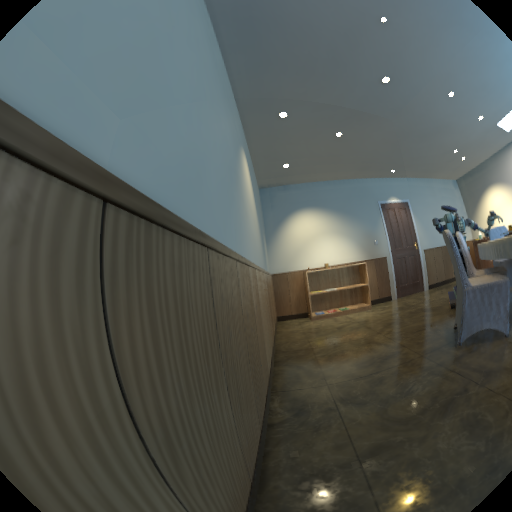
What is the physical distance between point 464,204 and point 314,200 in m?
4.554

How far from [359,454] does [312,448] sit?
0.209m

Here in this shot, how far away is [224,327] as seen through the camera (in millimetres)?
473

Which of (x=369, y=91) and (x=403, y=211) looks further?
(x=403, y=211)

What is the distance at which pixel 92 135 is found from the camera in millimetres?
131

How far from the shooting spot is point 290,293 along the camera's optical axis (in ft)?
11.749

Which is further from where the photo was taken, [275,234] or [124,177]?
[275,234]

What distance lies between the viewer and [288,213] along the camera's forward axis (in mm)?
3771

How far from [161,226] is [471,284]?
1.861 m

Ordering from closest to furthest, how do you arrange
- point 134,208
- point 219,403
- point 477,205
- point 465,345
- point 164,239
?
1. point 134,208
2. point 164,239
3. point 219,403
4. point 465,345
5. point 477,205

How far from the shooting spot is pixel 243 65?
47.67 inches

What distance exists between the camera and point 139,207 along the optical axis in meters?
0.199

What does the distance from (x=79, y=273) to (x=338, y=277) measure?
3771mm

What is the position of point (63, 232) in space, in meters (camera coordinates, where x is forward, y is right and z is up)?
(0.101, -0.144, 0.018)

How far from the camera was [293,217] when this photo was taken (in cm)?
375.0

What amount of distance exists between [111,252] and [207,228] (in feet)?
1.131

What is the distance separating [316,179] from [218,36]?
3.189 m

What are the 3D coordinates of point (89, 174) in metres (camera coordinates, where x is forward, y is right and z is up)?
(0.121, -0.143, 0.070)

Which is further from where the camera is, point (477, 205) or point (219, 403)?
point (477, 205)

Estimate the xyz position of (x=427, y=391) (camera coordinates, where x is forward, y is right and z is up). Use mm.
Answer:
(637, 949, -749)

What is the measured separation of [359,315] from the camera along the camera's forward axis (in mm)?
2841

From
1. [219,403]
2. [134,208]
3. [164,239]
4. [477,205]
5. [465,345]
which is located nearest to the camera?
[134,208]

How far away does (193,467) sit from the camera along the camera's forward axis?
0.166 m
